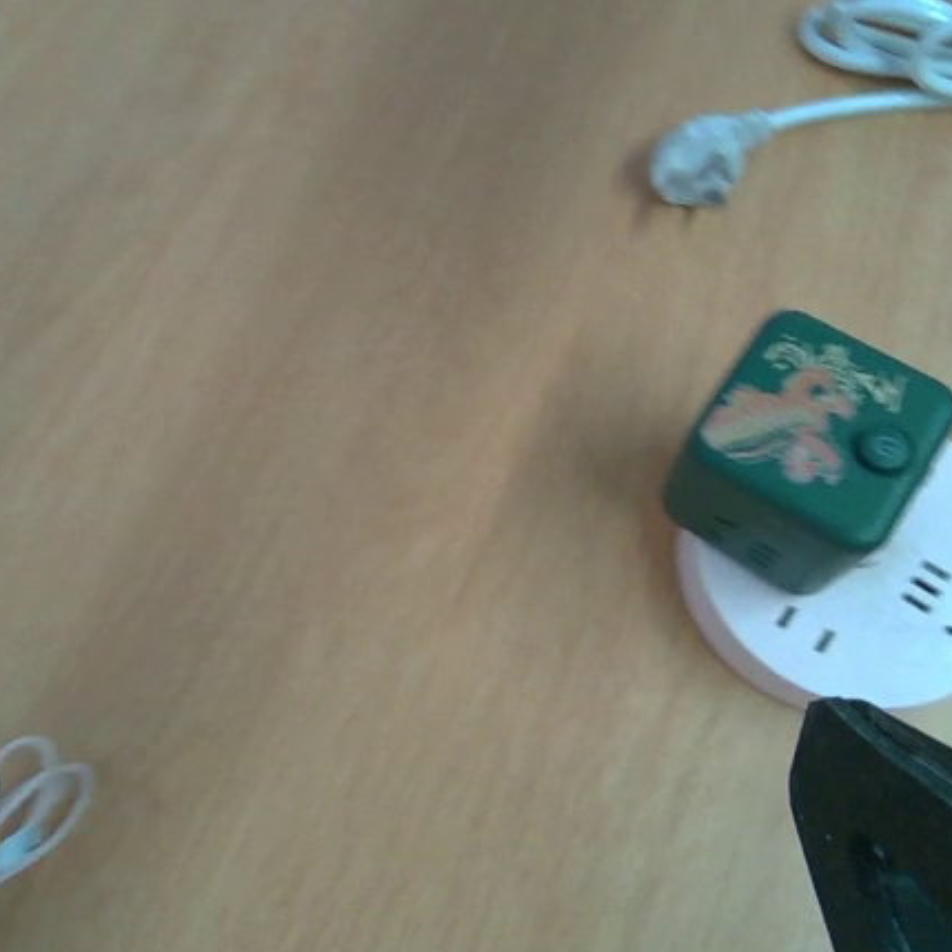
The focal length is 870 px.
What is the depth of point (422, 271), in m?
0.365
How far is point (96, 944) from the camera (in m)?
0.284
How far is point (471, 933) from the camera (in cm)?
27.3
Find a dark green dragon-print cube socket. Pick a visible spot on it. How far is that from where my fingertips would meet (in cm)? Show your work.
Where the fingertips would meet: at (393, 744), depth ≈ 9.5 cm
Dark green dragon-print cube socket: at (822, 433), depth ≈ 23.0 cm
Forward = object depth − fingertip depth = 23.0 − 9.5 = 13.5 cm
Right of the fingertips ≈ 11.5 cm
Down from the fingertips ≈ -3.5 cm
Distance = √(forward² + right² + down²) = √(13.5² + 11.5² + (-3.5)²) = 18.1 cm
